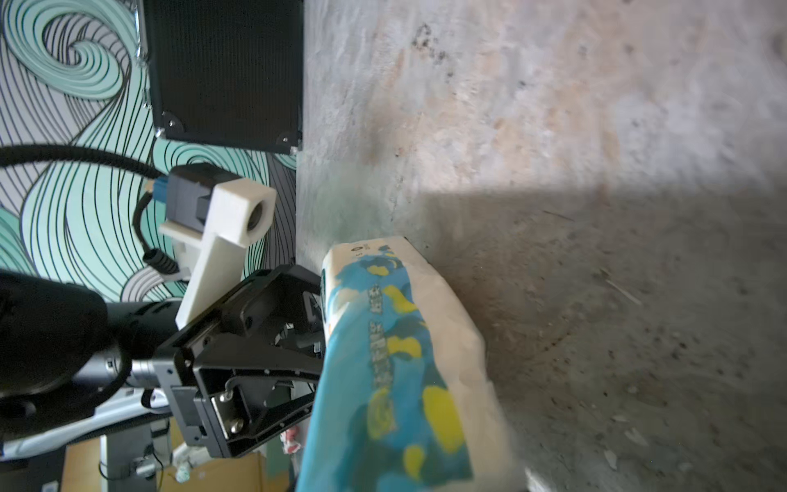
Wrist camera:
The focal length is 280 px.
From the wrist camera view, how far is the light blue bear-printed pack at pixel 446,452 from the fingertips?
4.0 cm.
